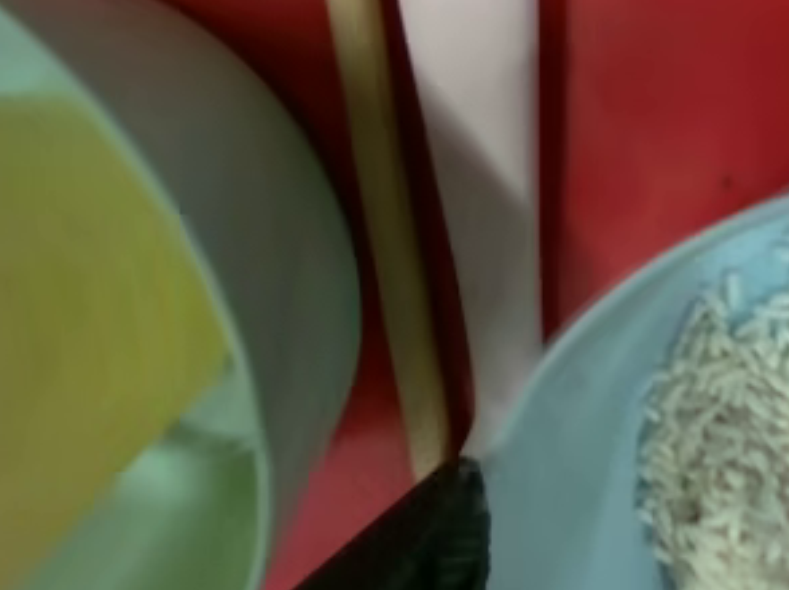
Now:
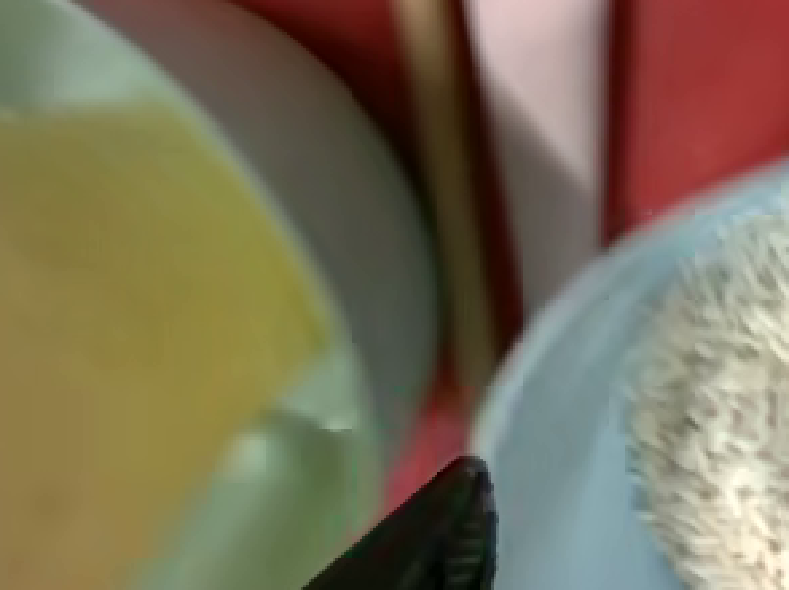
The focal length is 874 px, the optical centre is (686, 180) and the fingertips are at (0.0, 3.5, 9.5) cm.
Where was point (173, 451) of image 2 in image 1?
[55, 472]
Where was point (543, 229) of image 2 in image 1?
[481, 248]
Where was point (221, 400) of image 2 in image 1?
[119, 421]
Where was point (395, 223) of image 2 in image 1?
[321, 237]
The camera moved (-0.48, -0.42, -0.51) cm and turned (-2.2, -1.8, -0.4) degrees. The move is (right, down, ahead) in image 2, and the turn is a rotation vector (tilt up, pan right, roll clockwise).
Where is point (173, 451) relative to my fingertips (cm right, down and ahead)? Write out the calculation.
Match in image 1: (55, 472)
Lens distortion: small
With the camera's turn undone = (55, 472) rotated by (2.2, 1.8, 0.4) degrees = (101, 425)
Disparity in x = 101 − 173 = -72 px
Pixels from centre = 101 − 686 = -585 px
Depth = (focal length × move right − pixels from centre × move ahead) ÷ disparity = (874 × (-0.48) − (-585) × (-0.51)) ÷ (-72) = (-419.52 − 298.35) ÷ (-72) = -717.87 ÷ (-72) = 10.0 cm
Right of the camera = (x − centre x) × depth ÷ focal length = (173 − 686) × 10.0 ÷ 874 = -5.9 cm
Down from the camera = (y − centre y) × depth ÷ focal length = (451 − 180) × 10.0 ÷ 874 = 3.1 cm
Offset = (right, down, depth) − fingertips = (-5.9, 3.1, 10.0) − (0.0, 3.5, 9.5) = (-5.9, -0.4, 0.5) cm
Between the fingers? no
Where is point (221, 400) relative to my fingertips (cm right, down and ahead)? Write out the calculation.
Match in image 1: (119, 421)
Lens distortion: small
With the camera's turn undone = (119, 421) rotated by (2.2, 1.8, 0.4) degrees = (161, 377)
Disparity in x = 161 − 221 = -60 px
Pixels from centre = 161 − 686 = -525 px
Depth = (focal length × move right − pixels from centre × move ahead) ÷ disparity = (874 × (-0.48) − (-525) × (-0.51)) ÷ (-60) = (-419.52 − 267.75) ÷ (-60) = -687.27 ÷ (-60) = 11.5 cm
Right of the camera = (x − centre x) × depth ÷ focal length = (221 − 686) × 11.5 ÷ 874 = -6.1 cm
Down from the camera = (y − centre y) × depth ÷ focal length = (400 − 180) × 11.5 ÷ 874 = 2.9 cm
Offset = (right, down, depth) − fingertips = (-6.1, 2.9, 11.5) − (0.0, 3.5, 9.5) = (-6.1, -0.6, 2.0) cm
Between the fingers? no
